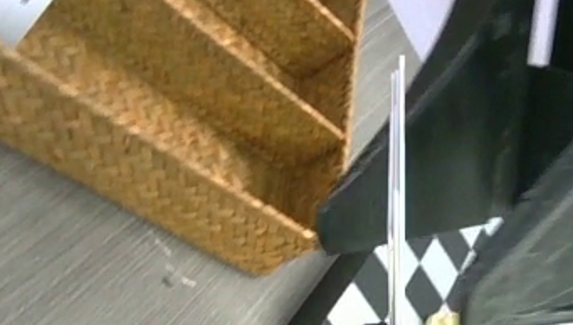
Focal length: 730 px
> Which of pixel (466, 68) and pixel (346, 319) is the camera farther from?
pixel (346, 319)
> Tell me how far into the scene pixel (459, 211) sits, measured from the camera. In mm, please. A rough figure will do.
approx. 220 millimeters
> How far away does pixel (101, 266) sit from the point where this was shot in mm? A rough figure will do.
approx. 376 millimeters
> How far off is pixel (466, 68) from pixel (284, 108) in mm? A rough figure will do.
approx. 244 millimeters
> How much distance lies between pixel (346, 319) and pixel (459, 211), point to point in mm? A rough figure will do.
approx. 228 millimeters
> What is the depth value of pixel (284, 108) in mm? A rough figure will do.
approx. 445 millimeters
